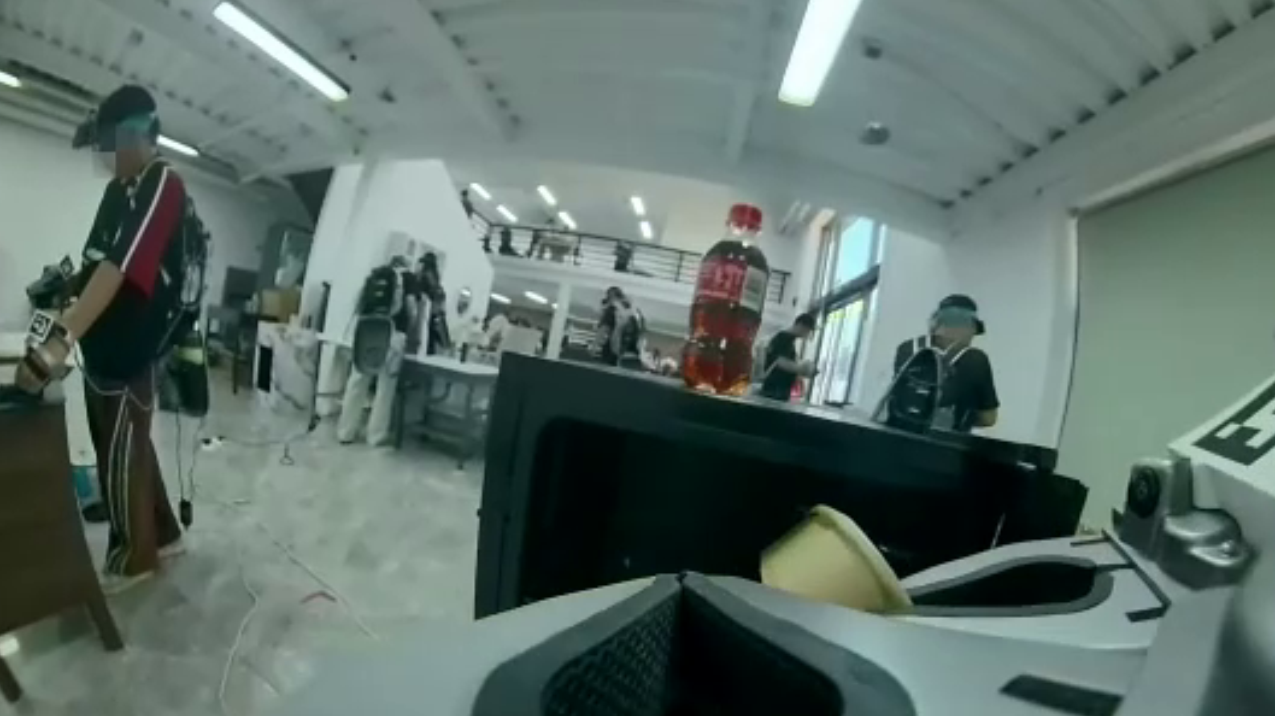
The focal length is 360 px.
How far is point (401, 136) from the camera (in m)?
2.583
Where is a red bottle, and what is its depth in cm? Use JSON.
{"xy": [724, 300], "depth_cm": 27.3}
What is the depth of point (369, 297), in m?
2.545
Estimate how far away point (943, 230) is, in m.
2.369
